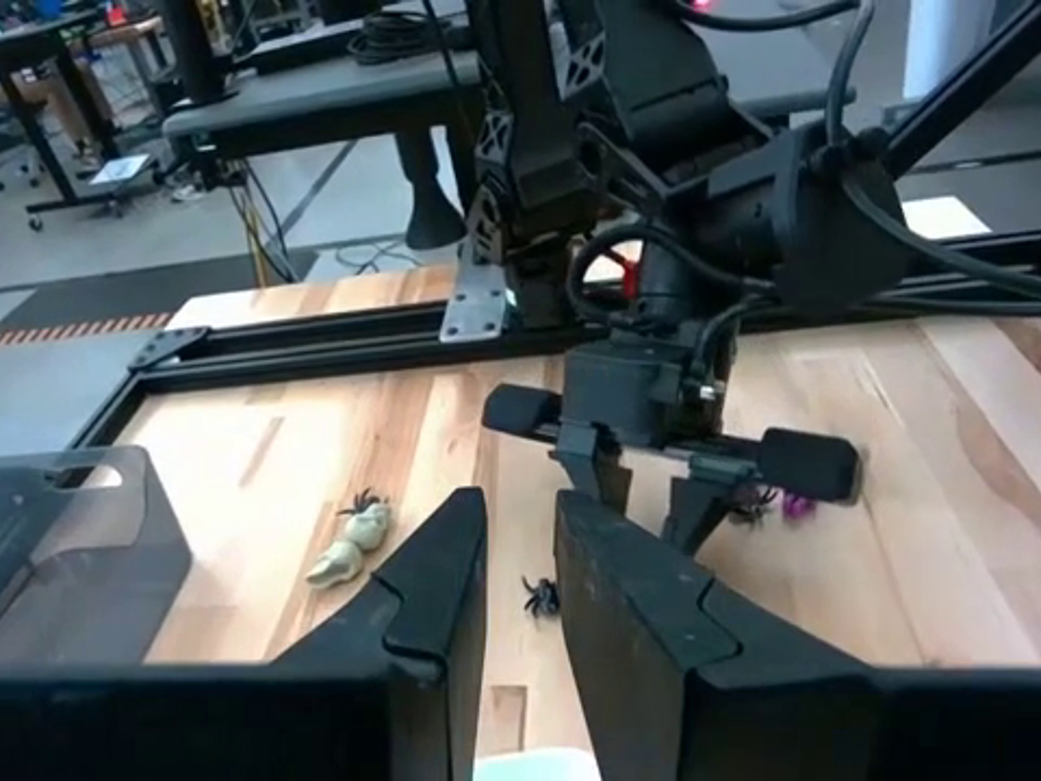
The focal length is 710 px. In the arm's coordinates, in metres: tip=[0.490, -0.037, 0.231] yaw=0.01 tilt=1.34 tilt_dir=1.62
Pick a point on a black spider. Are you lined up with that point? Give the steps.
Black spider: pixel (367, 500)
Spot straight below the gripper: below the image
Error right in the image ≈ -0.112 m
Error up in the image ≈ 0.270 m
Image right, in the arm's axes = (cos(yaw), sin(yaw)) = (cos(0.01), sin(0.01)) = (1.000, 0.010)
Image up, in the arm's axes = (-sin(yaw), cos(yaw)) = (-0.010, 1.000)
Move = error right * image right + error up * image up = -0.112 * (1.000, 0.010) + 0.270 * (-0.010, 1.000) = (-0.115, 0.269) m
Target = tip + move = (0.490, -0.037) + (-0.115, 0.269) = (0.375, 0.232) m
Distance to move = sqrt((-0.115)^2 + 0.269^2) = 0.293 m
Lined up (within 0.02 m)? 0.293 >= 0.02, so no
